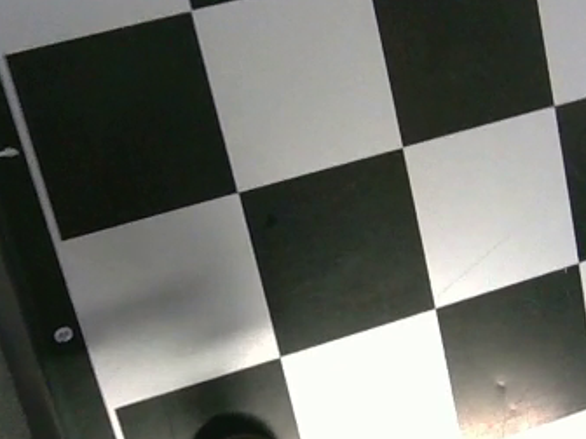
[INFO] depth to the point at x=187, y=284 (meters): 0.120
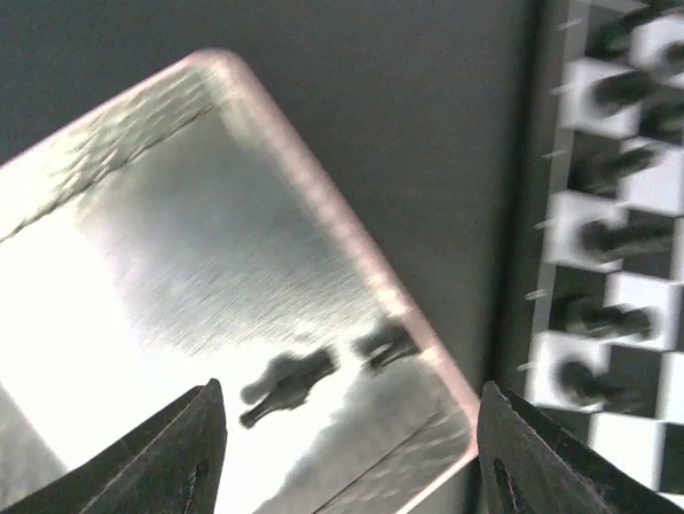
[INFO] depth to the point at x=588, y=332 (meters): 0.192
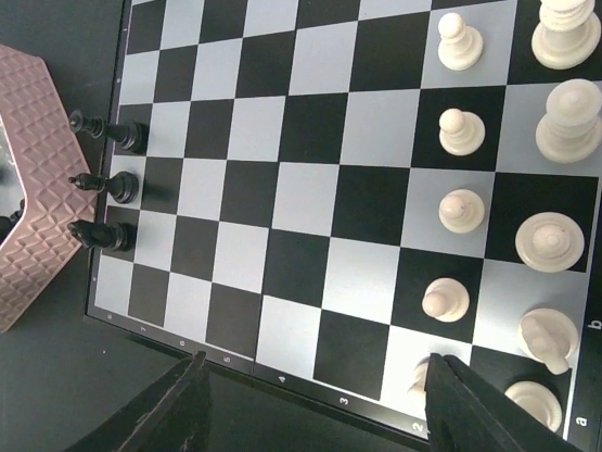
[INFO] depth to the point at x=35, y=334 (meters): 0.332
